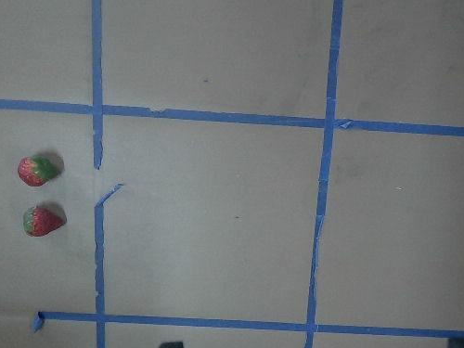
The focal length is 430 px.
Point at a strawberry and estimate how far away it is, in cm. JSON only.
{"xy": [41, 221], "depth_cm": 44.3}
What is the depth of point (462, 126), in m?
0.46
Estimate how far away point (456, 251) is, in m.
0.49
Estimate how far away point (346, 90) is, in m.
0.45
